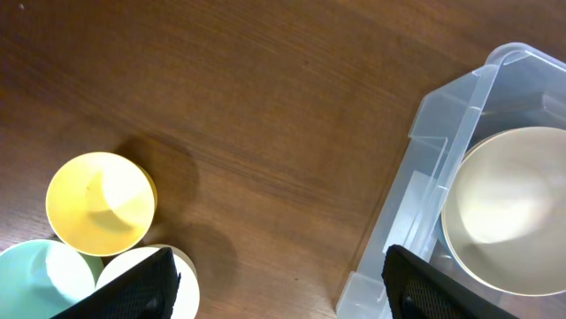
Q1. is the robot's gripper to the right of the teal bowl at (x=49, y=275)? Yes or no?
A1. Yes

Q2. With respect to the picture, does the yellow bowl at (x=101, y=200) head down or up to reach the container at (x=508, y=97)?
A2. Up

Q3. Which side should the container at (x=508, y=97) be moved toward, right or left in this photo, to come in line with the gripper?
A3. Left

